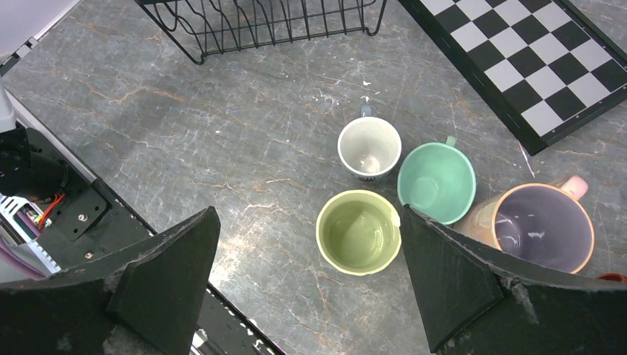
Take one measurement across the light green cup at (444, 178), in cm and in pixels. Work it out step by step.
Real size ≈ 8.4 cm
Edges: (405, 160), (475, 193)
Size in the image = √((475 − 405)² + (193 − 160)²) = 77 px
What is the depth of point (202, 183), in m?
0.449
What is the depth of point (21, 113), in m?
0.507
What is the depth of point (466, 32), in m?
0.429
